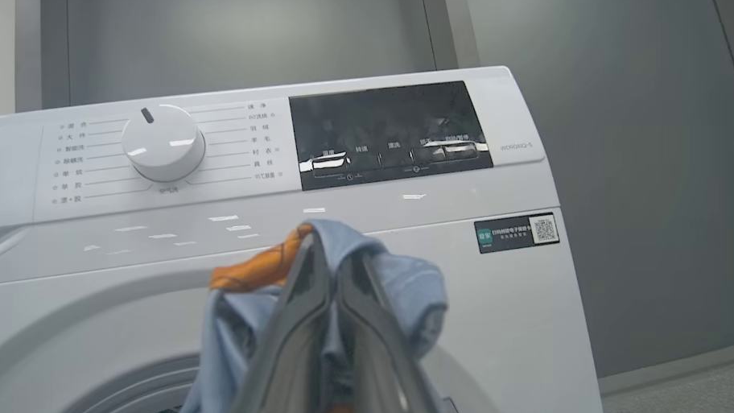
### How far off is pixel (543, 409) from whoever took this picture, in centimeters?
Approximately 28.9 cm.

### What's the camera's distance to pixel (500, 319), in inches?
I'd say 11.4 in.

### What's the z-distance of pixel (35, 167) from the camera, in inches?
The camera is 9.8 in from pixel (35, 167).

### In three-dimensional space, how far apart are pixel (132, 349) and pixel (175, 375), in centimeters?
The distance is about 3.5 cm.

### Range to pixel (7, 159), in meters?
Close to 0.248 m.

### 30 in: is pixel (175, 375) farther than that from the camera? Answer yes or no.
No.

